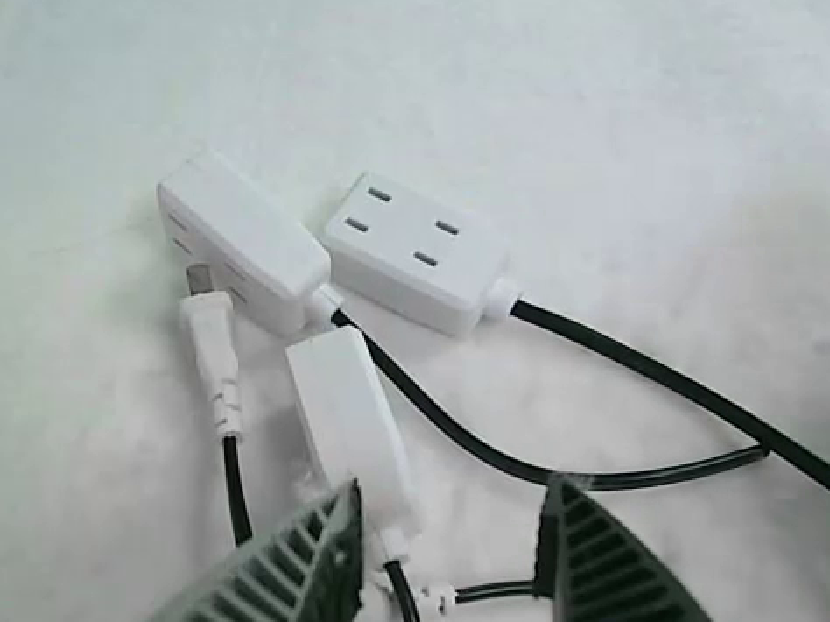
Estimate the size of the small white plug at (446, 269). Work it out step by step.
Physical size ≈ 4.9 cm
Endpoints: (333, 216), (513, 301)
Size in pixels = √((513 − 333)² + (301 − 216)²) = 199 px
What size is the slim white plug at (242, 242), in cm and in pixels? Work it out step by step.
Physical size ≈ 5.3 cm
Endpoints: (166, 177), (329, 316)
Size in pixels = √((329 − 166)² + (316 − 177)²) = 214 px
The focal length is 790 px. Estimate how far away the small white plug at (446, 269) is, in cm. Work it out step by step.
Distance from the camera = focal length × physical size / size in pixels = 790 × 4.9 / 199 = 19.5 cm
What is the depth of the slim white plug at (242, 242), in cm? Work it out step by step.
Distance from the camera = focal length × physical size / size in pixels = 790 × 5.3 / 214 = 19.6 cm
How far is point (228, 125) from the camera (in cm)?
23.1
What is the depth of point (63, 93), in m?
0.24
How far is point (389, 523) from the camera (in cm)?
15.7
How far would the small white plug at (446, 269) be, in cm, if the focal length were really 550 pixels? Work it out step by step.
Distance from the camera = focal length × physical size / size in pixels = 550 × 4.9 / 199 = 13.5 cm
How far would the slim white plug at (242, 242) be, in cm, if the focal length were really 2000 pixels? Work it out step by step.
Distance from the camera = focal length × physical size / size in pixels = 2000 × 5.3 / 214 = 49.5 cm
